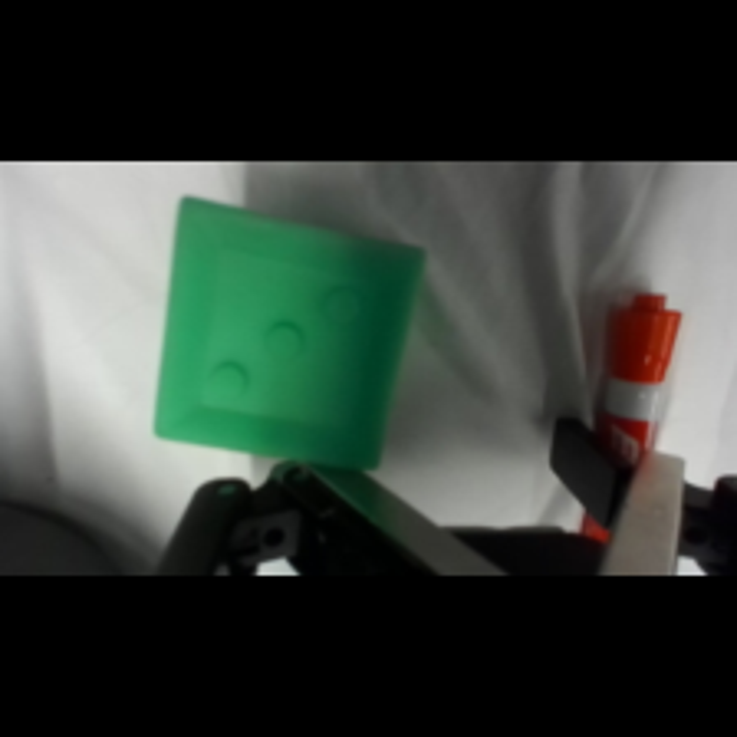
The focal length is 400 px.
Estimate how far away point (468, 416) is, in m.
0.152
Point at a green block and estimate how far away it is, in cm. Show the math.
Position in the image: (284, 340)
Edges: (167, 316), (395, 366)
Size in the image = √((395 - 167)² + (366 - 316)²) = 233 px
Physical size ≈ 5.8 cm
Distance = focal length × physical size / size in the image = 400 × 5.8 / 233 = 10.0 cm
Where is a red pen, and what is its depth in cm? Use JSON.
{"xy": [643, 333], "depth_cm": 13.8}
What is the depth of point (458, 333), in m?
0.145
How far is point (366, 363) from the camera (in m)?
0.102
